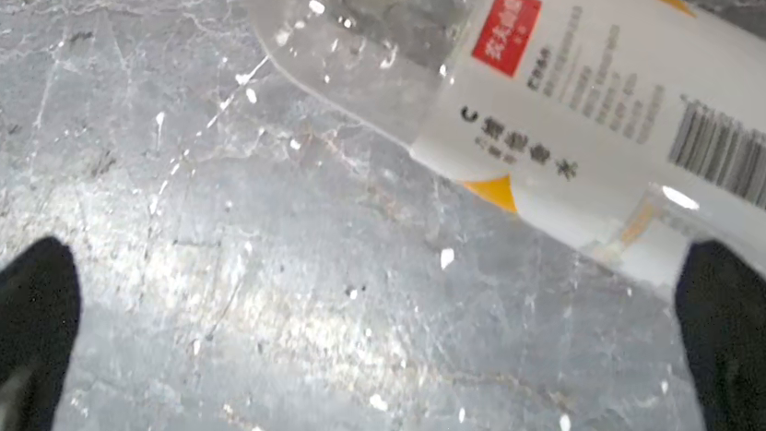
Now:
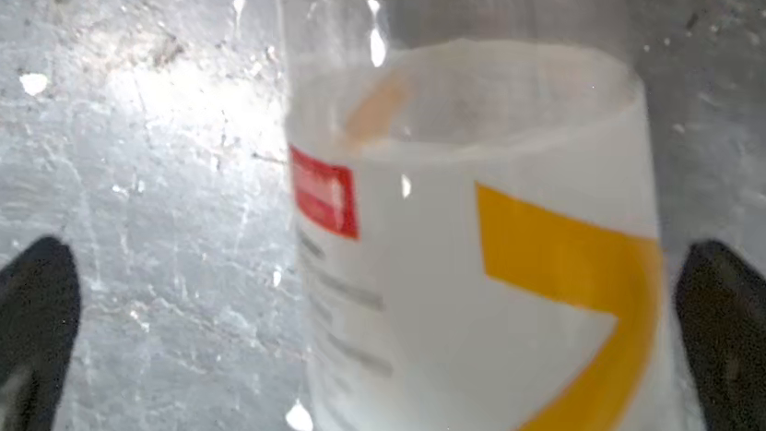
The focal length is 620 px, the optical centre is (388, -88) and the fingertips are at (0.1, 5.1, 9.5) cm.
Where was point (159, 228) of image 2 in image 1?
[97, 319]
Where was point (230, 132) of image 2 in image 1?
[155, 224]
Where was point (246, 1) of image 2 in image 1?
[166, 115]
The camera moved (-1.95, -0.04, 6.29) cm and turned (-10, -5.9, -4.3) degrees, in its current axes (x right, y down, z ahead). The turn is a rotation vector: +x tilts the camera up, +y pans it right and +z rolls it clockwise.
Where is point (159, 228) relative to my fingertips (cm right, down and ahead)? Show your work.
In image 1: (97, 319)
Lens distortion: small, but non-square pixels can throw off triangulation
Depth ~ 17.0 cm
Right of the camera ~ -6.3 cm
Down from the camera ~ 8.1 cm
Offset = (right, down, depth) - fingertips = (-6.3, 8.1, 17.0) - (0.1, 5.1, 9.5) = (-6.4, 3.0, 7.5) cm
Would closing now pinch that exact spot? no
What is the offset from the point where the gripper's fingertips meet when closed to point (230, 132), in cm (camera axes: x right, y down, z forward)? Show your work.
In image 1: (155, 224)
Lens distortion: small, but non-square pixels can throw off triangulation
Depth ~ 16.3 cm
Right of the camera ~ -4.1 cm
Down from the camera ~ 5.4 cm
Offset = (right, down, depth) - fingertips = (-4.1, 5.4, 16.3) - (0.1, 5.1, 9.5) = (-4.2, 0.3, 6.8) cm
Would closing now pinch that exact spot? no
